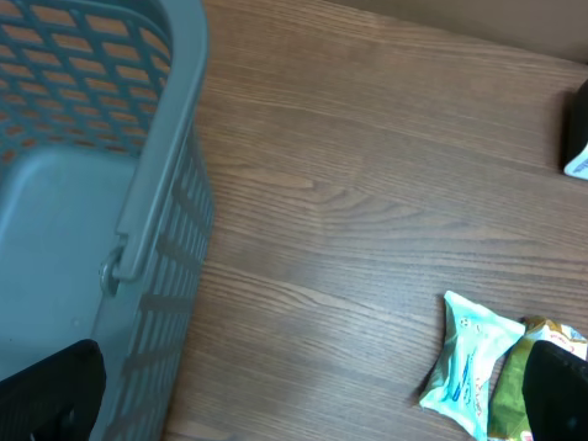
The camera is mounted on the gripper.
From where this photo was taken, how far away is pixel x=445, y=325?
The depth of pixel x=445, y=325 is 430 millimetres.

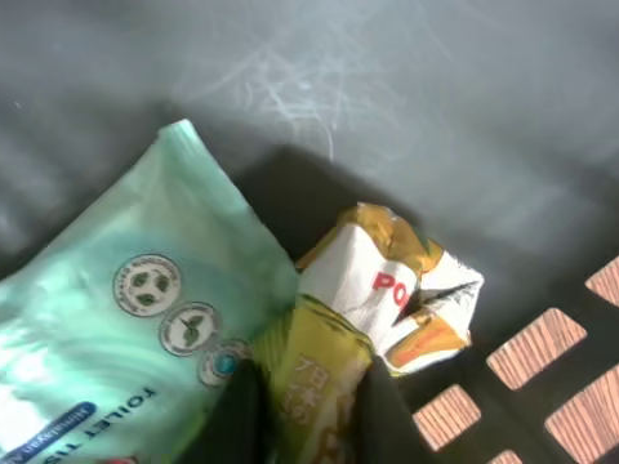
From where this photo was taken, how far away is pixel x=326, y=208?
The depth of pixel x=326, y=208 is 116 millimetres.

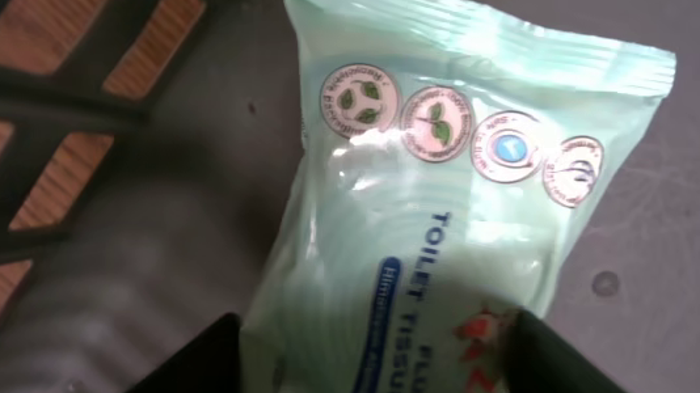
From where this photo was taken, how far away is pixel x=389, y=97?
The depth of pixel x=389, y=97 is 79 millimetres.

